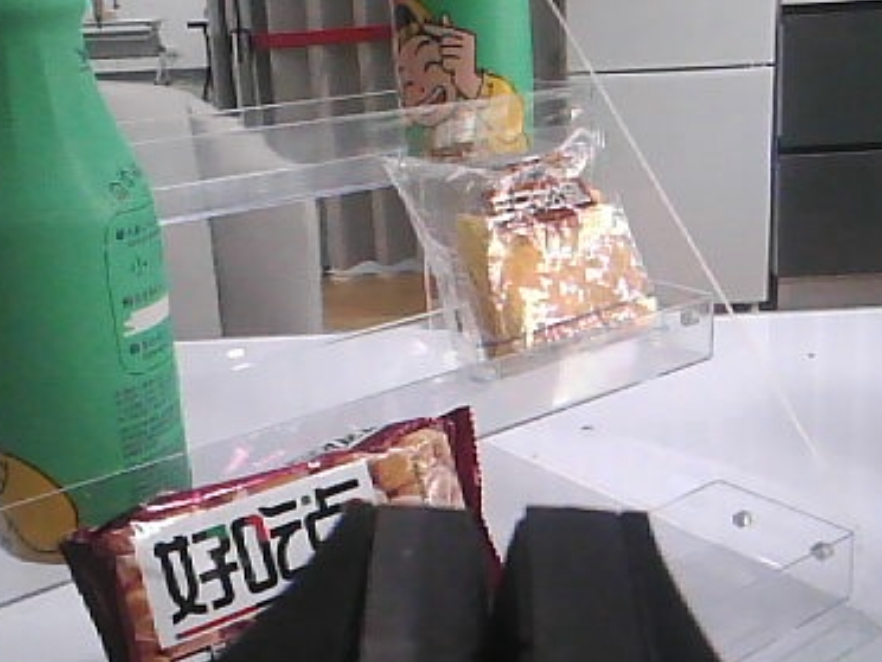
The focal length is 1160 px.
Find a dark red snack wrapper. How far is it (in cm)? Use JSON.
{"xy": [176, 575], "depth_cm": 34.0}
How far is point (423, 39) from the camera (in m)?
0.527
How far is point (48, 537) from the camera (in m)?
0.364
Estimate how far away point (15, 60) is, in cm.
33.9
